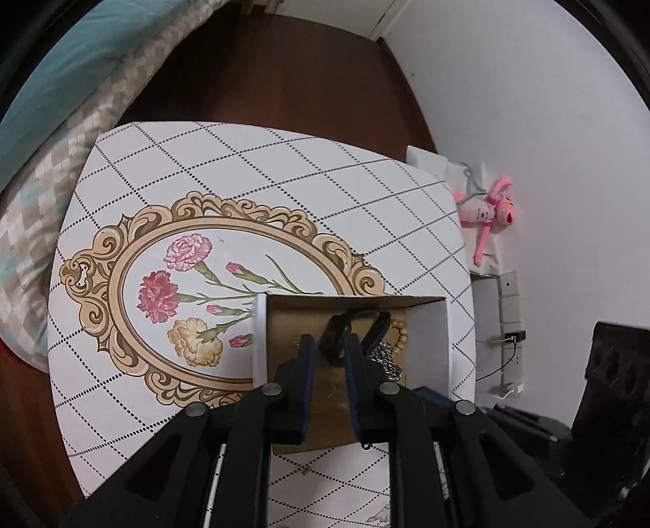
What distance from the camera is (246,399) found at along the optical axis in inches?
2.87

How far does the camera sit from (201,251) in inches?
8.66

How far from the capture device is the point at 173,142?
0.740 ft

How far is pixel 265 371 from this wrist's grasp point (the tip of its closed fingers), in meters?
0.056

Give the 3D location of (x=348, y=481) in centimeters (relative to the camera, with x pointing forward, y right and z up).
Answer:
(21.8, 2.5, -24.0)

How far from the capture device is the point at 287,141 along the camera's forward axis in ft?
0.924

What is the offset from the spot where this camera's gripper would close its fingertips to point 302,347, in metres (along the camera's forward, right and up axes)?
(-0.020, -0.011, 0.002)

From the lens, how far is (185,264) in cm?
21.1

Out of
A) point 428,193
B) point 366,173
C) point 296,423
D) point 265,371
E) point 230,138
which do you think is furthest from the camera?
point 428,193

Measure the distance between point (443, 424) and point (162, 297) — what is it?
0.769 ft

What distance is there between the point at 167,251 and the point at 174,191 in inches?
2.66

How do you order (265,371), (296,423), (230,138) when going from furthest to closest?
(230,138) → (265,371) → (296,423)

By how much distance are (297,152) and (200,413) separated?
29.6 cm

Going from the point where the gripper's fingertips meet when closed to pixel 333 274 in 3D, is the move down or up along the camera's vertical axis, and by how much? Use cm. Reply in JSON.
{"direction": "up", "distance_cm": 3.6}

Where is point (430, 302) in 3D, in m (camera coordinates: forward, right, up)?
(0.245, 0.109, -0.028)

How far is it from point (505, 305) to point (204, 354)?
888mm

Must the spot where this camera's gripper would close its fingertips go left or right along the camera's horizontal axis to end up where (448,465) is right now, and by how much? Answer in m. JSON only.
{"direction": "right", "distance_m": 0.038}

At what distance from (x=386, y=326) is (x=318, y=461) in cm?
16.6

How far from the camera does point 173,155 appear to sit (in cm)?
22.3

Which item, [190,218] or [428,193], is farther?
[428,193]

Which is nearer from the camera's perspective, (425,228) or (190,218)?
(190,218)

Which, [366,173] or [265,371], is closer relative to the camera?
[265,371]

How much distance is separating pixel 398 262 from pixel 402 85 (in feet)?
4.982

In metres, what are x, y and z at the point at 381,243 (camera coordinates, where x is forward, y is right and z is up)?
(0.299, 0.067, 0.040)

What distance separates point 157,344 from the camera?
18.6cm

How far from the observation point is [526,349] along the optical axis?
60.0cm

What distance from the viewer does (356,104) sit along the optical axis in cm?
100.2
